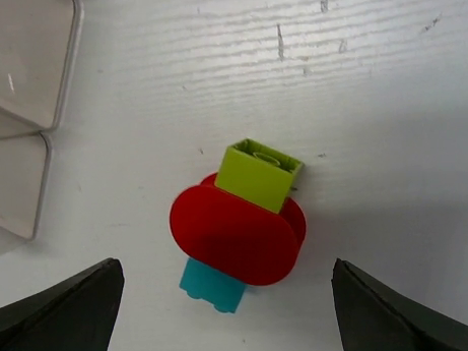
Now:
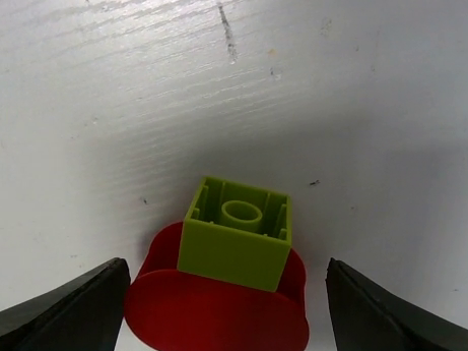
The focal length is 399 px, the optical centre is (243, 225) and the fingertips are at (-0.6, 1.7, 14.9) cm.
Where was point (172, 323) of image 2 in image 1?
[200, 229]
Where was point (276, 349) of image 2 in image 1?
[271, 264]
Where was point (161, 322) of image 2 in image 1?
[193, 227]
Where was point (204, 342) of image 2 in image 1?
[219, 249]
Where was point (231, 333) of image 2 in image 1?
[240, 244]
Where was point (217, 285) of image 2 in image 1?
[237, 201]
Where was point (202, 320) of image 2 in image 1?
[221, 230]
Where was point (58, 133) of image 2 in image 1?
[156, 94]
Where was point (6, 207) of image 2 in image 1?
[106, 141]
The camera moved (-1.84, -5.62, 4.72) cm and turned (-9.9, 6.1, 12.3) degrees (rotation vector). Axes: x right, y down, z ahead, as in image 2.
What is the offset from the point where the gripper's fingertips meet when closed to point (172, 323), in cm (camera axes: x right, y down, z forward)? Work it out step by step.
Match in image 1: (200, 229)
Lens distortion: small
Without the rotation = (200, 229) rotated by (9.9, -6.1, -12.3) degrees = (150, 173)
Disparity in y = 173 - 323 = -150 px
Pixels from centre = 173 - 225 = -52 px
Depth = (focal length * move down - pixels from centre * move ahead) / disparity = (399 * (-5.62) - (-52) * 4.72) / (-150) = (-2242.38 - (-245.44)) / (-150) = -1996.94 / (-150) = 13.3 cm
Right of the camera = (x - centre x) * depth / focal length = (172 - 243) * 13.3 / 399 = -2.4 cm
Down from the camera = (y - centre y) * depth / focal length = (323 - 225) * 13.3 / 399 = 3.3 cm
Offset = (right, down, depth) - fingertips = (-2.4, 3.3, 13.3) - (-0.6, 1.7, 14.9) = (-1.8, 1.6, -1.6) cm
If I closed now, would that point be between the fingertips? yes
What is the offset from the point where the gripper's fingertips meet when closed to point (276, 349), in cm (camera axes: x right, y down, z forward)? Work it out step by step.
Match in image 1: (271, 264)
Lens distortion: small
Without the rotation = (271, 264) rotated by (9.9, -6.1, -12.3) degrees = (229, 193)
Disparity in y = 193 - 349 = -156 px
Pixels from centre = 193 - 225 = -32 px
Depth = (focal length * move down - pixels from centre * move ahead) / disparity = (399 * (-5.62) - (-32) * 4.72) / (-156) = (-2242.38 - (-151.04)) / (-156) = -2091.34 / (-156) = 13.4 cm
Right of the camera = (x - centre x) * depth / focal length = (276 - 243) * 13.4 / 399 = 1.1 cm
Down from the camera = (y - centre y) * depth / focal length = (349 - 225) * 13.4 / 399 = 4.2 cm
Offset = (right, down, depth) - fingertips = (1.1, 4.2, 13.4) - (-0.6, 1.7, 14.9) = (1.7, 2.5, -1.5) cm
If I closed now, would that point be between the fingertips? maybe
